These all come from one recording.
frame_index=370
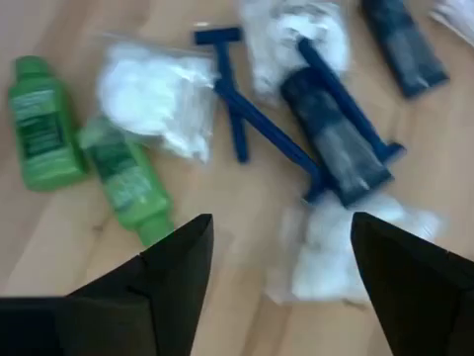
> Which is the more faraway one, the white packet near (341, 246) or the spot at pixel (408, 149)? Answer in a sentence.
Comparing the white packet near (341, 246) with the spot at pixel (408, 149), the object at greater depth is the spot at pixel (408, 149).
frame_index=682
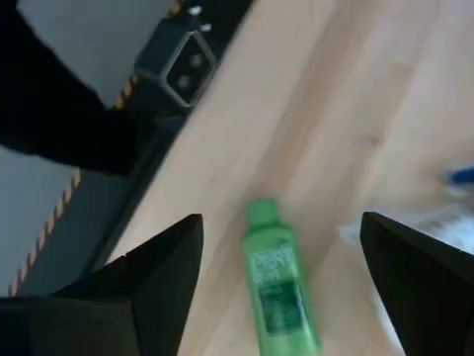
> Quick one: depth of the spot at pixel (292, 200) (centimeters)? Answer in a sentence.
The camera sees the spot at pixel (292, 200) at a depth of 22.5 centimeters.
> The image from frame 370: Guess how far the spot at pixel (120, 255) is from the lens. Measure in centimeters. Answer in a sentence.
The z-distance from the camera to the spot at pixel (120, 255) is 23.0 centimeters.
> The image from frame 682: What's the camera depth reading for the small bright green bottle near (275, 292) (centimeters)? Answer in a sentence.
The small bright green bottle near (275, 292) has a depth from the camera of 19.2 centimeters.
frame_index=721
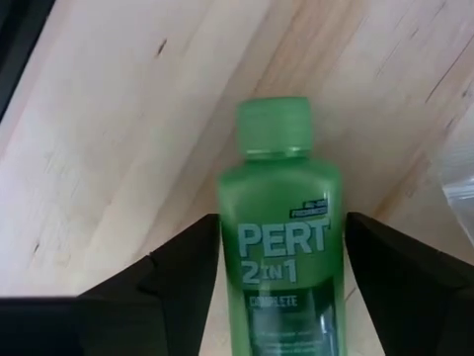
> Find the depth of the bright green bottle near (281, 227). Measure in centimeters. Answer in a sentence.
Seen from the camera, the bright green bottle near (281, 227) lies at a depth of 8.7 centimeters.
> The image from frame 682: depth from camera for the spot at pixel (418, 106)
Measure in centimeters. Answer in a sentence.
The estimated depth of the spot at pixel (418, 106) from the camera is 21.7 centimeters.
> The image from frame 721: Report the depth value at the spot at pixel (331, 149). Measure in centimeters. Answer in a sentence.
Looking through the camera, the spot at pixel (331, 149) is about 10.6 centimeters away.
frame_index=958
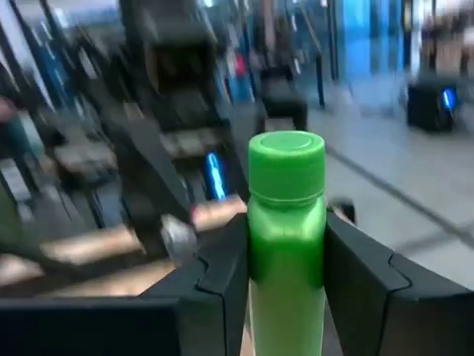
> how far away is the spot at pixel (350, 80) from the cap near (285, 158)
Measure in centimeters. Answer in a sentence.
A string stretched from the cap near (285, 158) to the spot at pixel (350, 80) would measure 510.3 centimeters.
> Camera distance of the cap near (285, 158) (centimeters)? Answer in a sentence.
Measured from the camera, the cap near (285, 158) is 8.6 centimeters away.
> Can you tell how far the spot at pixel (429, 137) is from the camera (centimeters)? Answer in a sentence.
From where the picture was taken, the spot at pixel (429, 137) is about 309.8 centimeters away.
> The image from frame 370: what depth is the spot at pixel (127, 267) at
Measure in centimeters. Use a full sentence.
The camera's distance to the spot at pixel (127, 267) comes out to 7.2 centimeters.
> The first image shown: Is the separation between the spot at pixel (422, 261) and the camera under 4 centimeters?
No.
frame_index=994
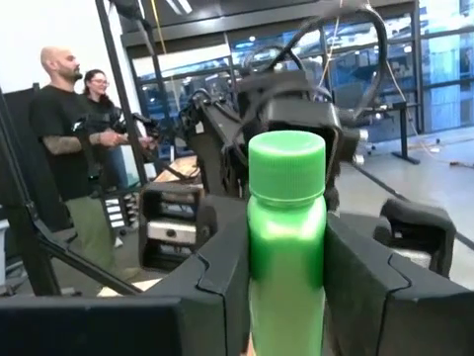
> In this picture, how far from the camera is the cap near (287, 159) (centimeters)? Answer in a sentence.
Relative to the camera, the cap near (287, 159) sits at a depth of 8.6 centimeters.
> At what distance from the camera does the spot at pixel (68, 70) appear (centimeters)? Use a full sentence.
The camera's distance to the spot at pixel (68, 70) comes out to 197.1 centimeters.
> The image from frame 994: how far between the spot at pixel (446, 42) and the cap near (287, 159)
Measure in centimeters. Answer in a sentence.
The segment joining the spot at pixel (446, 42) and the cap near (287, 159) has a length of 560.9 centimeters.
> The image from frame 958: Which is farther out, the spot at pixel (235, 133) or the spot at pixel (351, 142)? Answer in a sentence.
Between the spot at pixel (235, 133) and the spot at pixel (351, 142), the more distant from the lens is the spot at pixel (351, 142).
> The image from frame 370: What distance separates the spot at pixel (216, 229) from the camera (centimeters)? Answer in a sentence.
The spot at pixel (216, 229) appears at a camera distance of 23.3 centimeters.
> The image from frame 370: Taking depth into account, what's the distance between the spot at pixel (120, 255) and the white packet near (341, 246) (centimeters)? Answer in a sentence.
The estimated distance from the white packet near (341, 246) to the spot at pixel (120, 255) is 15.1 centimeters.
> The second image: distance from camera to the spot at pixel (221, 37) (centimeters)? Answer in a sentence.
The estimated depth of the spot at pixel (221, 37) from the camera is 26.1 centimeters.
